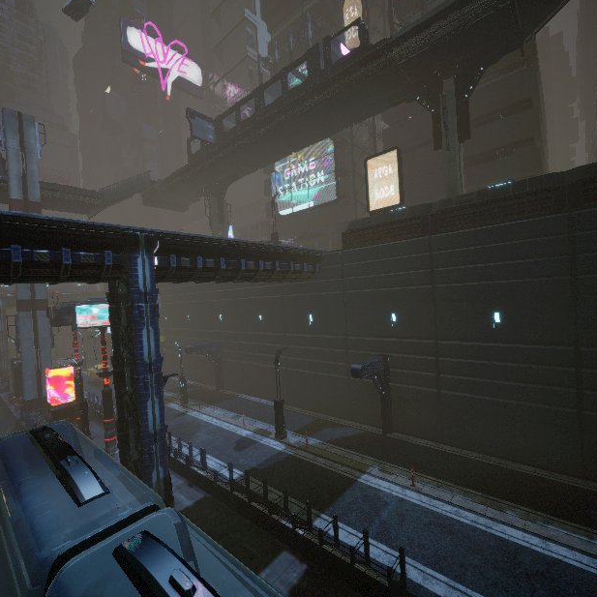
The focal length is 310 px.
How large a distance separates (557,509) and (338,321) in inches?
555

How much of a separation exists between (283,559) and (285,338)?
52.0 ft

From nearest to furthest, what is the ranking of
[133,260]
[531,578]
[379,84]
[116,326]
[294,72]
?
[531,578] → [133,260] → [116,326] → [379,84] → [294,72]

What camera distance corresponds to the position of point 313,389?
2392cm

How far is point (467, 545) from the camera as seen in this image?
1071 centimetres

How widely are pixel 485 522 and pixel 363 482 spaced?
4965 mm

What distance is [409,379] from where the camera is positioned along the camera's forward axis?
61.4 feet

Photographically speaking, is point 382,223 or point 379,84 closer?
point 382,223

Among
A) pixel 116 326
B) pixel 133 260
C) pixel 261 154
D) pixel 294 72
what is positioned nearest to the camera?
pixel 133 260

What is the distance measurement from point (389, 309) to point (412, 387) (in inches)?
194

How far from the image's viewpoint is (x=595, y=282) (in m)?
13.2

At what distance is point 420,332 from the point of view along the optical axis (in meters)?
18.4

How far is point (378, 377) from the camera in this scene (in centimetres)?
1873

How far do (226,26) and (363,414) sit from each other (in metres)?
63.8

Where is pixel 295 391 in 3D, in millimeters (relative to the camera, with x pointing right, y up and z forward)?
(-232, -7579, 25196)

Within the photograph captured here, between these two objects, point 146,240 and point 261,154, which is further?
point 261,154

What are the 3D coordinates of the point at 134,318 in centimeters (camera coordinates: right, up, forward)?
(-677, -84, 1274)

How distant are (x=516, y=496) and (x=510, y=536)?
8.51 ft

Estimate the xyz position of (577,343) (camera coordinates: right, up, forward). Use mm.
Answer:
(12617, -2063, 14023)

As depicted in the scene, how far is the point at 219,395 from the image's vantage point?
29.5 meters

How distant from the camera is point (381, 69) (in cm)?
2011

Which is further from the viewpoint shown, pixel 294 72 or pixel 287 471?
pixel 294 72

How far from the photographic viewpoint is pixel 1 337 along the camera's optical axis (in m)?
45.8
